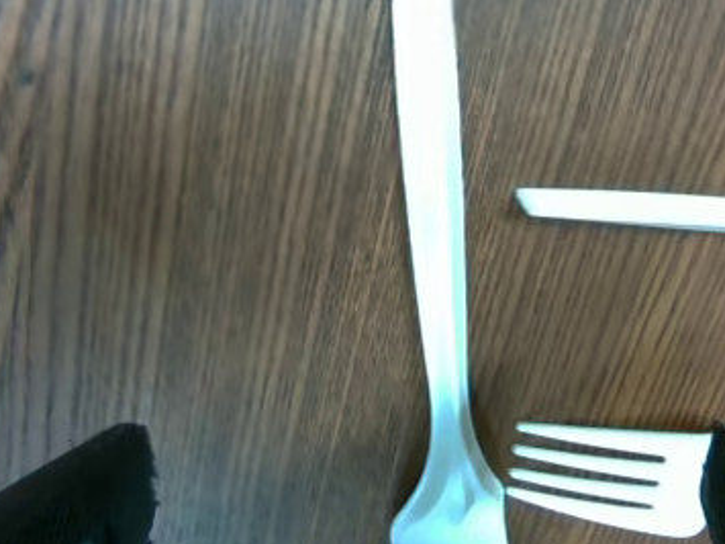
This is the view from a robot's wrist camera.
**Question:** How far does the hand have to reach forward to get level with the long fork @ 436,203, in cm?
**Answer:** Around 4.5 centimetres

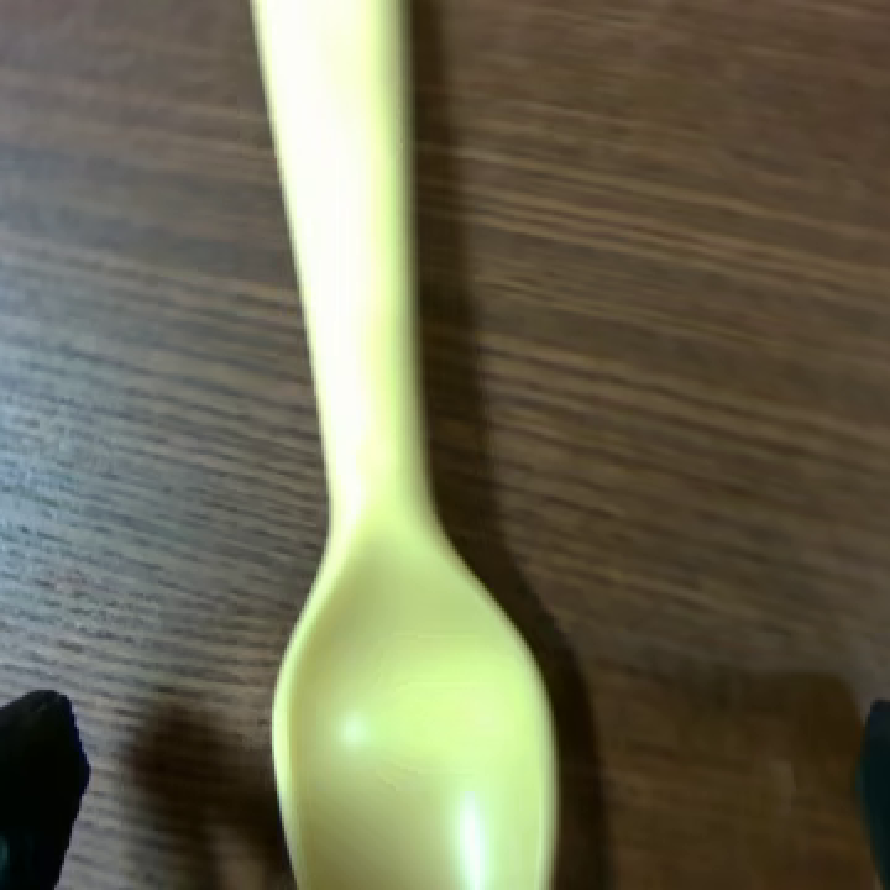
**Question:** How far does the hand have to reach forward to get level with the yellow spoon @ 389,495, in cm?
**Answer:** Around 2.0 centimetres

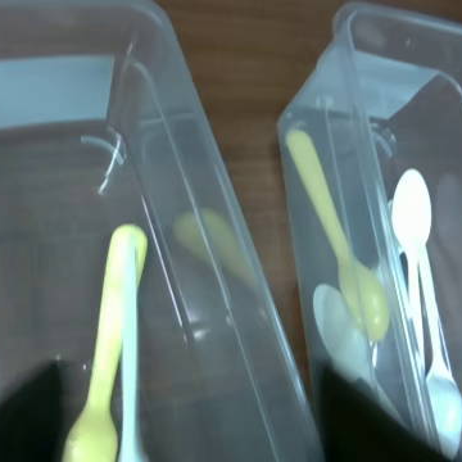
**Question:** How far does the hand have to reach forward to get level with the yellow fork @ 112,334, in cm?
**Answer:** Around 11.4 centimetres

